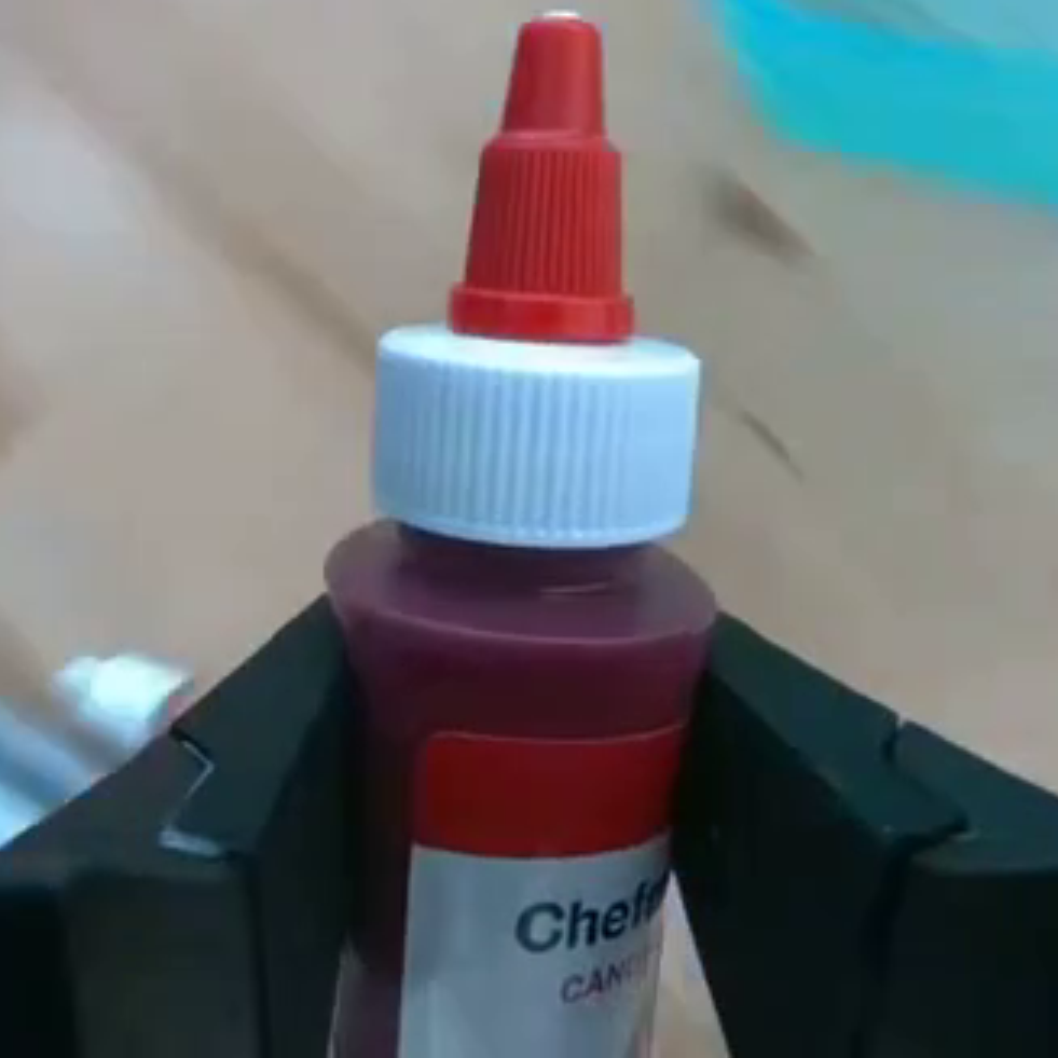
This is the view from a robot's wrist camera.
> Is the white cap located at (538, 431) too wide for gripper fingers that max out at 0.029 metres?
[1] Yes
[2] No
[2] No
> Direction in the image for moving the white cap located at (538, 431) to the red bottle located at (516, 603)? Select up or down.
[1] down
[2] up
[1] down
